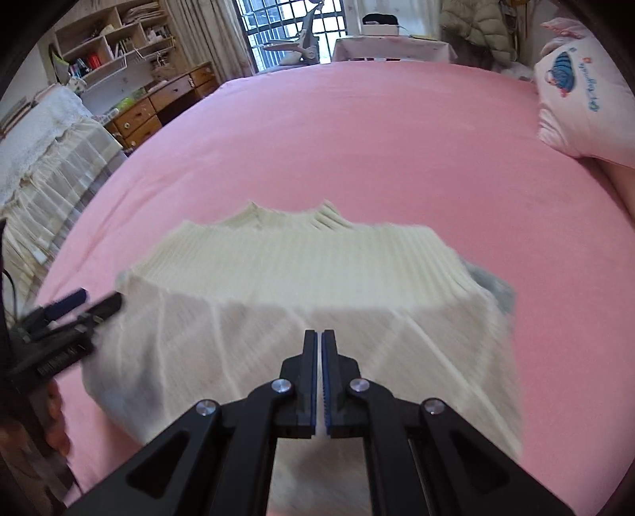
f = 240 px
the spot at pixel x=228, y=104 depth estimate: 0.634 m
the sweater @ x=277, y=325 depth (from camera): 0.197 m
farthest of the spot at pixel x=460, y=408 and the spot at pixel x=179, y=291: The spot at pixel x=179, y=291
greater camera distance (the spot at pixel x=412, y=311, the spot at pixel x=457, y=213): The spot at pixel x=457, y=213
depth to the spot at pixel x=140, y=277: 0.265 m
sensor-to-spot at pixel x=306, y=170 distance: 0.324 m
